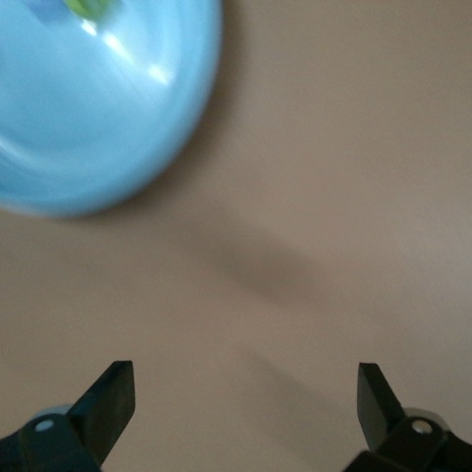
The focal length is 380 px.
alignment offset from the gripper axis to the blue plate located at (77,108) = left by 10 cm, up by 13 cm
TCP to the blue plate along tool axis = 6 cm
